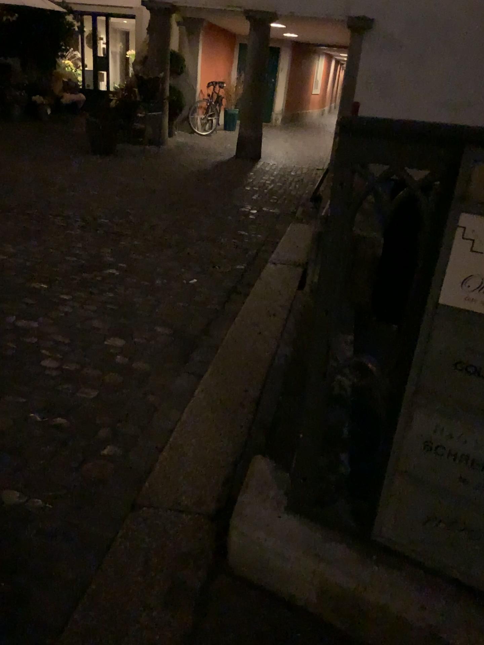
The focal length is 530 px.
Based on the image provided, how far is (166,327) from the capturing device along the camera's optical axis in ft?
9.99

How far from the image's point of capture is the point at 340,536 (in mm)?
1372

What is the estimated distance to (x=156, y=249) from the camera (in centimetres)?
434

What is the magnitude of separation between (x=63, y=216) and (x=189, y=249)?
49.6 inches

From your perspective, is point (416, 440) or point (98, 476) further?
point (98, 476)

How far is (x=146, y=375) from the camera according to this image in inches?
99.7

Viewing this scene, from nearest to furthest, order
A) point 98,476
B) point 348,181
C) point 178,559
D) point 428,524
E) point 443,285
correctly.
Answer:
point 443,285, point 348,181, point 428,524, point 178,559, point 98,476

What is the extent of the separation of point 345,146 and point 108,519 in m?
1.34

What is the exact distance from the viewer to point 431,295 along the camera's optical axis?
1051mm

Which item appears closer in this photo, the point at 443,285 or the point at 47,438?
the point at 443,285

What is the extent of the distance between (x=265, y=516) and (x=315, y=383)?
41 centimetres

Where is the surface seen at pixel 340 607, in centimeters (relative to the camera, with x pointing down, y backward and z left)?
(72, -133, -25)

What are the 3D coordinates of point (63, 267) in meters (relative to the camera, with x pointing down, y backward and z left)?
(-0.34, -3.72, 1.24)

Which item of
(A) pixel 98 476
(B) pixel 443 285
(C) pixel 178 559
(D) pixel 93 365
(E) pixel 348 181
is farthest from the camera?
(D) pixel 93 365

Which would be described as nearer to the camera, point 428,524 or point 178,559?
point 428,524

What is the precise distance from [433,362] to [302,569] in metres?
0.64

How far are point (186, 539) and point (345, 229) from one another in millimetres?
1024

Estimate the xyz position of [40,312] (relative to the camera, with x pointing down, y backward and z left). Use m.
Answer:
(-0.02, -3.02, 1.13)

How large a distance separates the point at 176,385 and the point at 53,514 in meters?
0.89

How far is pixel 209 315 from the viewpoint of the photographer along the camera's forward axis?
3.31 m

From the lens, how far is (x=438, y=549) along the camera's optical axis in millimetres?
1219

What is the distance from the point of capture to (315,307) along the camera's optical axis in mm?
1263

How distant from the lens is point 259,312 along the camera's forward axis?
3.23 m
